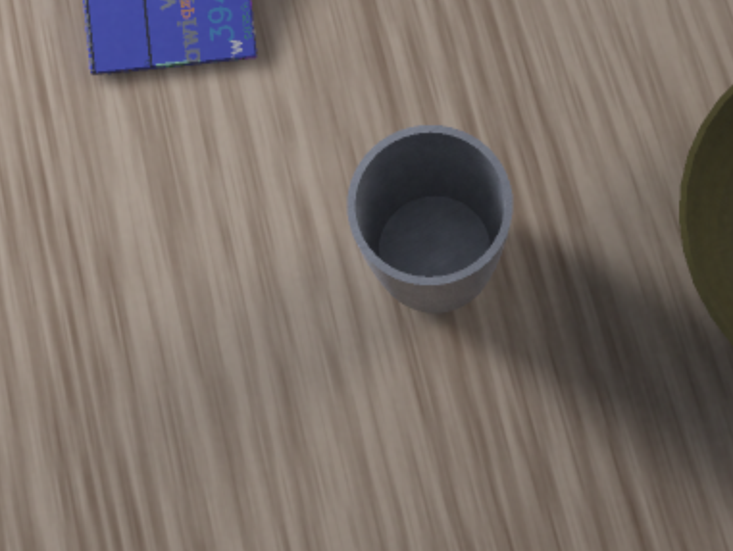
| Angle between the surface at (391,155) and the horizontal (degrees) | 89 |
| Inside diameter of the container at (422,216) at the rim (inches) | 2.3 |
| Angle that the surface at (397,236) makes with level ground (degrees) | 0 |
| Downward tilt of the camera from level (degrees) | 77 |
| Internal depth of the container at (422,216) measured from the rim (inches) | 3.2 |
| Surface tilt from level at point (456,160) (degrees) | 89 |
